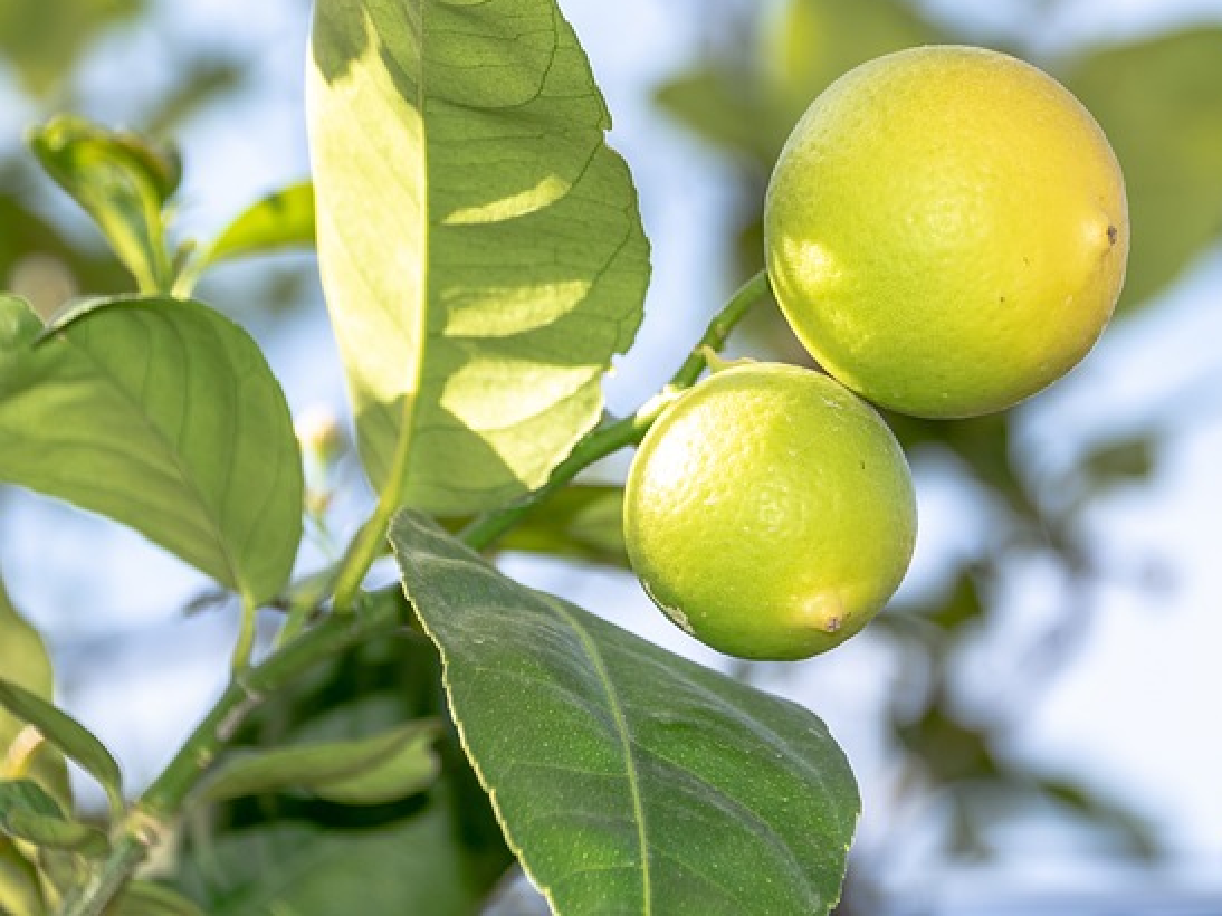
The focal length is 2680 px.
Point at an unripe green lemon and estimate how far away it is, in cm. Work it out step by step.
Pixel: (948, 231)
Edges: (934, 48), (961, 414)
Size in pixels = √((961 − 934)² + (414 − 48)²) = 367 px
Real size ≈ 4.6 cm
Depth = focal length × real size ÷ size in pixels = 2680 × 4.6 ÷ 367 = 33.6 cm
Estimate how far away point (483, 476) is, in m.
0.35
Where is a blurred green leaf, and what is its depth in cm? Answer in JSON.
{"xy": [796, 63], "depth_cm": 58.7}
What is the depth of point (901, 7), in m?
0.59
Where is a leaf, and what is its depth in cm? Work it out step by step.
Pixel: (1176, 139)
Edges: (1165, 289), (1182, 30)
Size in pixels = √((1182 − 1165)² + (289 − 30)²) = 260 px
Real size ≈ 5.6 cm
Depth = focal length × real size ÷ size in pixels = 2680 × 5.6 ÷ 260 = 57.7 cm
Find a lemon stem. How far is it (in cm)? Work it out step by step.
Pixel: (624, 423)
Edges: (474, 548), (767, 291)
Size in pixels = √((767 − 474)² + (548 − 291)²) = 390 px
Real size ≈ 5.2 cm
Depth = focal length × real size ÷ size in pixels = 2680 × 5.2 ÷ 390 = 35.7 cm
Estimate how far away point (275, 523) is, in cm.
36.0
